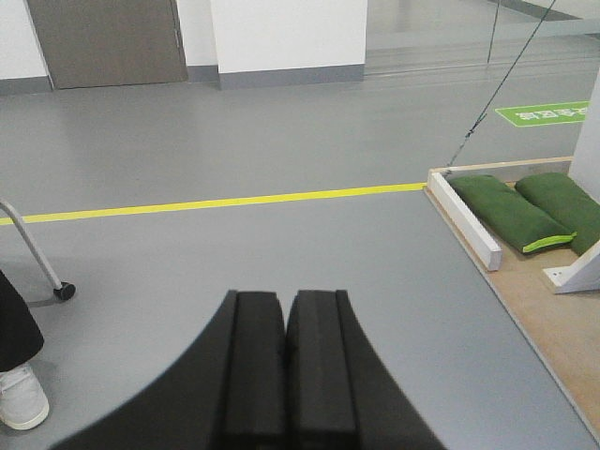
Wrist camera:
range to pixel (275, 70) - 301.5 centimeters
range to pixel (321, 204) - 180.5 centimeters
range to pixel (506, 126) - 238.4 centimeters
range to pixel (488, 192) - 164.3 centimeters
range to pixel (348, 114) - 259.4 centimeters
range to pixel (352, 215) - 173.0 centimeters
